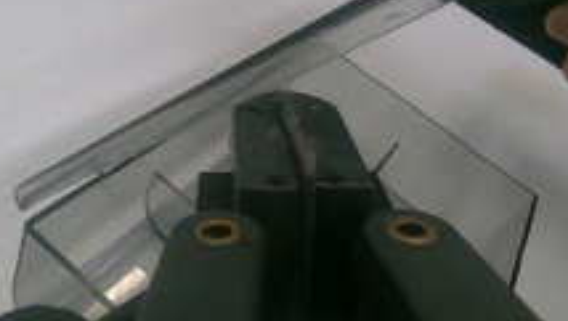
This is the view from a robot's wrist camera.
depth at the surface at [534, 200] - 260 mm
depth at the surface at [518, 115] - 429 mm
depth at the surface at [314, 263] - 78 mm
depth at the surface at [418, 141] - 278 mm
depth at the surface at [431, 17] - 492 mm
